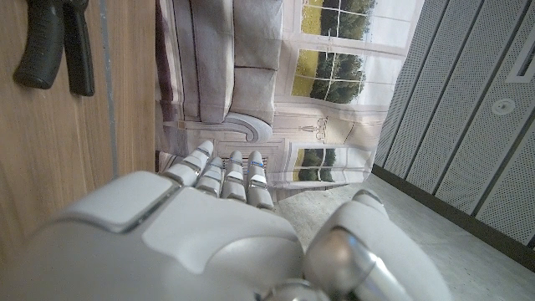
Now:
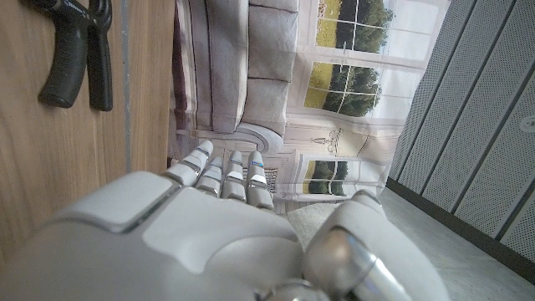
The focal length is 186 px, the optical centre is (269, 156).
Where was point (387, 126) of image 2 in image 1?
[372, 112]
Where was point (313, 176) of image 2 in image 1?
[302, 164]
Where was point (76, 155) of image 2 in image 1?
[58, 141]
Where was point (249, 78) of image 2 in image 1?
[236, 67]
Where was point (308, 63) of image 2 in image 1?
[294, 51]
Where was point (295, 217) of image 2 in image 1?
[286, 206]
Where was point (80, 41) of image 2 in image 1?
[56, 19]
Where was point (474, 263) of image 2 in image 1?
[453, 239]
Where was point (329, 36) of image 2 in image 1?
[314, 23]
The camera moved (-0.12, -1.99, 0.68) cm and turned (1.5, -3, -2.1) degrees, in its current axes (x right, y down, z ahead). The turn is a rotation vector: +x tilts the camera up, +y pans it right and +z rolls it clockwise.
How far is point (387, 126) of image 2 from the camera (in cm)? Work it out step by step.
Same point in image 1: (372, 112)
Lens distortion: small
Without the rotation = (372, 112) rotated by (-1.5, 3, 2.1) degrees = (386, 120)
Parallax in y = 120 - 126 = -6 px, too small to triangulate
Depth by eye ~ 73.5 cm
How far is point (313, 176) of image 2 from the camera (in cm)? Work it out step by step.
Same point in image 1: (302, 164)
Lens distortion: small
Without the rotation = (302, 164) rotated by (-1.5, 3, 2.1) degrees = (312, 170)
Parallax in y = 170 - 176 = -6 px, too small to triangulate
Depth by eye ~ 77.8 cm
